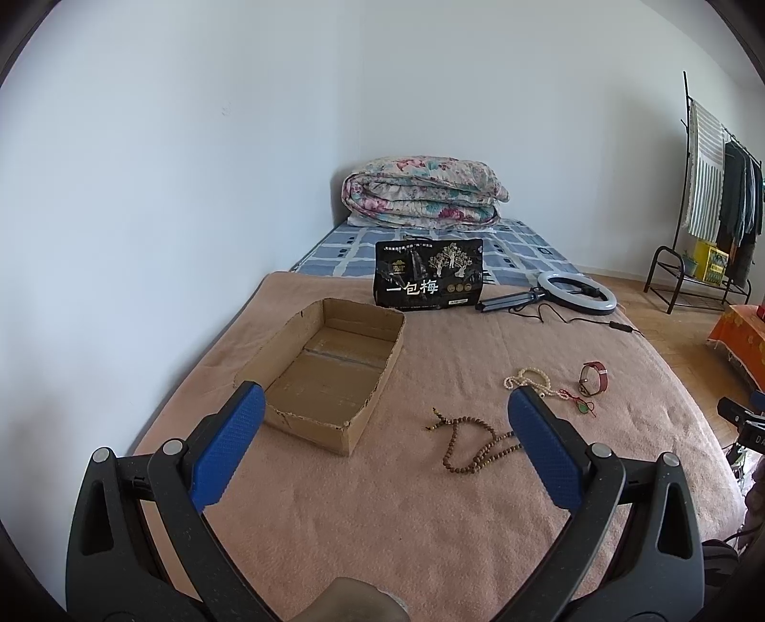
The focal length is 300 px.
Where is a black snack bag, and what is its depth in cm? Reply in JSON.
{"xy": [420, 273], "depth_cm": 60.3}
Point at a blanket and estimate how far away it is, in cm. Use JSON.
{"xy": [423, 191], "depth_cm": 122.1}
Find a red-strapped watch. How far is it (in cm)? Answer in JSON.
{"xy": [585, 379], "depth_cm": 40.7}
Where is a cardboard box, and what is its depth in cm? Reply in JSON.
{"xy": [322, 372], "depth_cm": 44.1}
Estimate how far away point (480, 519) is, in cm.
23.8
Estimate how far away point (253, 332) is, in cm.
53.5
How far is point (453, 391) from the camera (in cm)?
41.6
